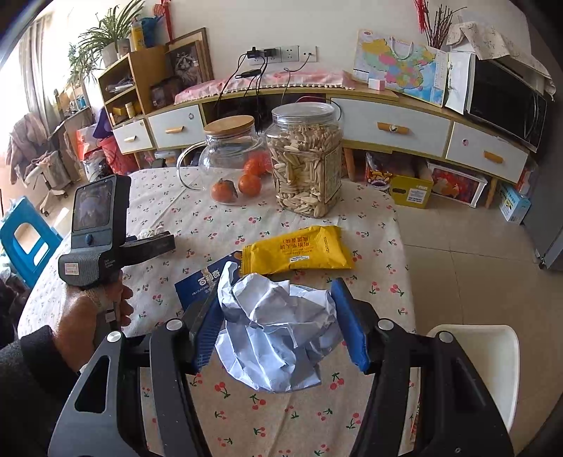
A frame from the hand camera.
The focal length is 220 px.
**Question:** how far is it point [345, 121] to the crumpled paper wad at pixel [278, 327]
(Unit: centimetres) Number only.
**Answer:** 79.3

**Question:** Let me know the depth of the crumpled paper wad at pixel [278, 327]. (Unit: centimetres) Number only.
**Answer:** 8.6

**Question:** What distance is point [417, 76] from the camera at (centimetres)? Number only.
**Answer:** 59.3

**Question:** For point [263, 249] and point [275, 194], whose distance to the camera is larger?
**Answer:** point [275, 194]

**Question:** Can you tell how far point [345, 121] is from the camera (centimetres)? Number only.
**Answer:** 70.3

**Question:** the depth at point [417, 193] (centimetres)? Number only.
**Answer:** 72.0

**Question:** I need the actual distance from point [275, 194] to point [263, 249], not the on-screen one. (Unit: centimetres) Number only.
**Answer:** 12.7

